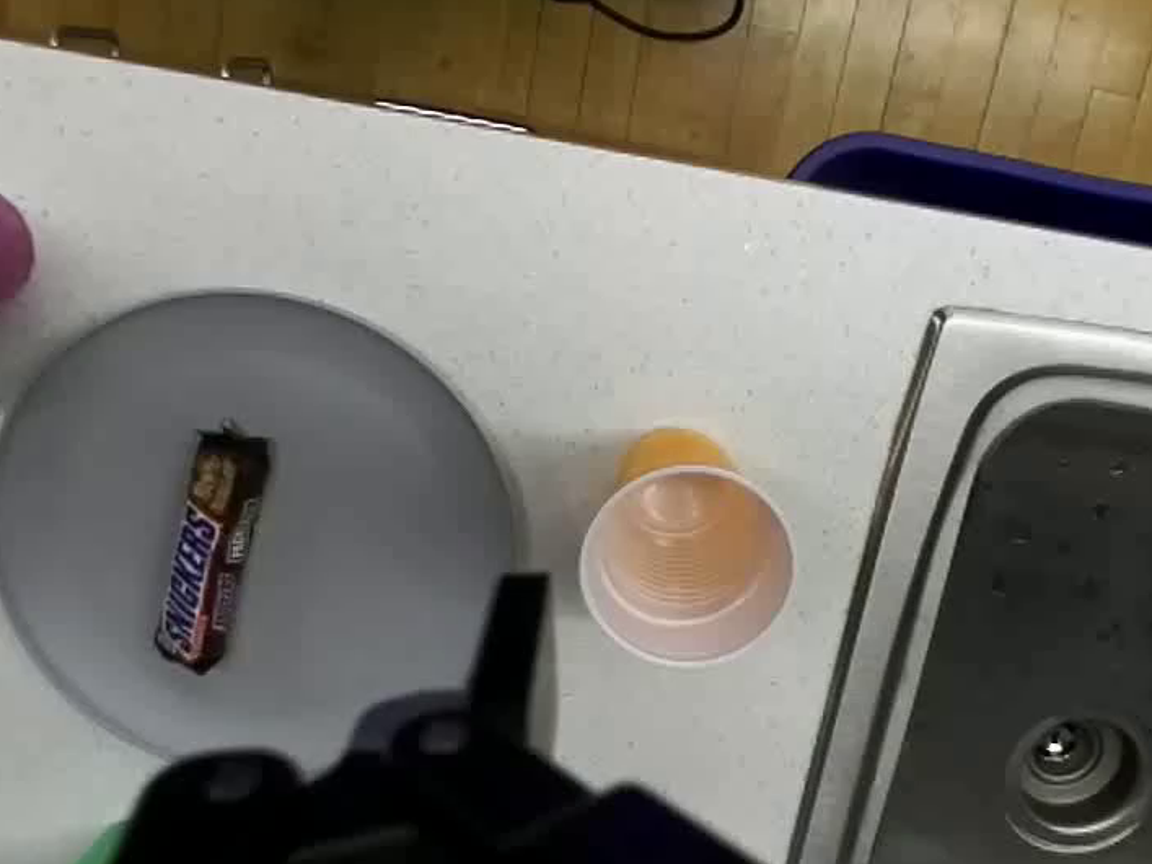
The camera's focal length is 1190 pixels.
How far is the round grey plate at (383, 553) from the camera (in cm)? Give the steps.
Physical size: about 26.1 cm
Opposite edges: (35, 655), (455, 398)
Size in the image = sqrt((455 - 35)^2 + (655 - 398)^2) = 492 px
Distance from the camera = focal length * physical size / size in the image = 1190 * 26.1 / 492 = 63.1 cm
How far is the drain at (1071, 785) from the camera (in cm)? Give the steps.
Physical size: about 8.1 cm
Opposite edges: (1007, 785), (1146, 785)
Size in the image = 1146 - 1007 = 139 px
Distance from the camera = focal length * physical size / size in the image = 1190 * 8.1 / 139 = 69.3 cm
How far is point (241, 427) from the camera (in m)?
0.592
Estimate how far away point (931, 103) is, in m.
1.390
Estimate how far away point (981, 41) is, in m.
1.369
